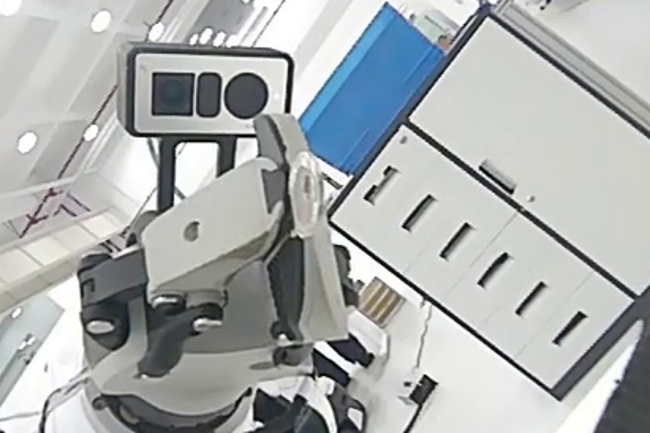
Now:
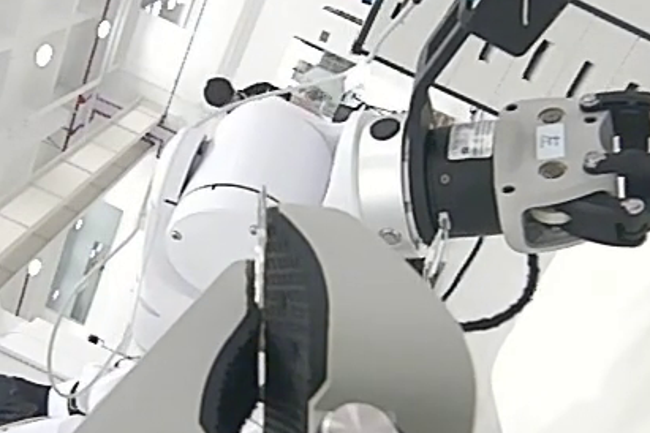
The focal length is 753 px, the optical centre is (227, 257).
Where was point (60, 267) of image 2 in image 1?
out of view
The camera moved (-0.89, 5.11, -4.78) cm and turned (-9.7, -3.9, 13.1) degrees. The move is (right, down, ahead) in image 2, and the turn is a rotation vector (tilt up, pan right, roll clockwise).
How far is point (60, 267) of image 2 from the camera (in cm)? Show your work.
Same point in image 1: out of view, so can't triangulate
Depth ≈ 632.6 cm
